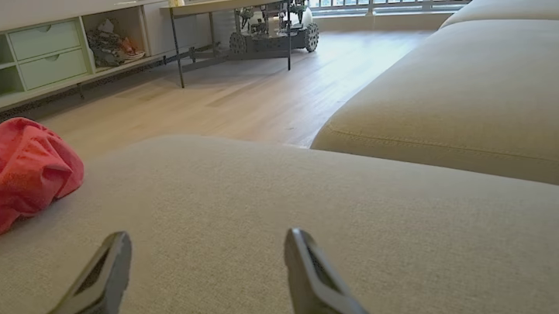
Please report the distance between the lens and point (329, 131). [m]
Around 0.683 metres
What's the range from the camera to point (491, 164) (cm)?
Around 55.8 centimetres
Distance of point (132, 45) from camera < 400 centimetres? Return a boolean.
True
